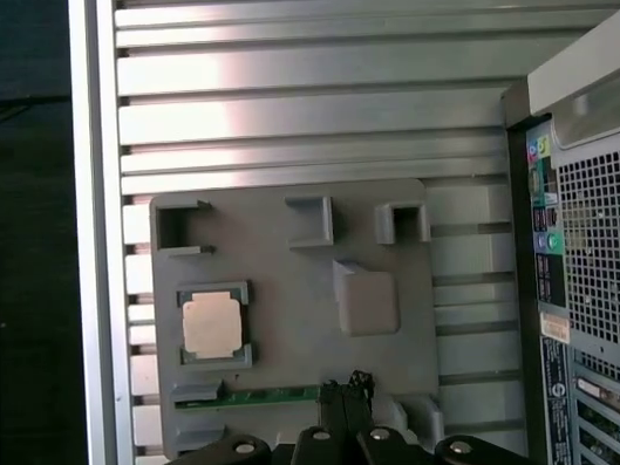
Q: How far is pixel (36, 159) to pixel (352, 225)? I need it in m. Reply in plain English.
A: The actual distance between pixel (36, 159) and pixel (352, 225) is close to 1.14 metres.
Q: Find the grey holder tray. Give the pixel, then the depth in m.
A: (292, 285), 0.37 metres
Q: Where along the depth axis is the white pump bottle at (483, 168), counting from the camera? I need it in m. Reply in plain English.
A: No white pump bottle in view, so I can't say.
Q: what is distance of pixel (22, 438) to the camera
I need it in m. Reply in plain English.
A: Measured from the camera, pixel (22, 438) is 1.20 metres away.
